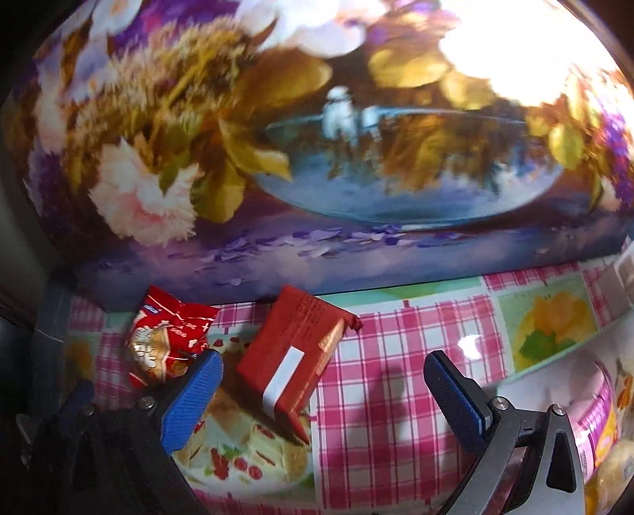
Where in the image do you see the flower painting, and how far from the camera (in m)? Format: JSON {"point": [317, 159], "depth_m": 0.095}
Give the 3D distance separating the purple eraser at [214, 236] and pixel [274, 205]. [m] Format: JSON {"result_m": null}
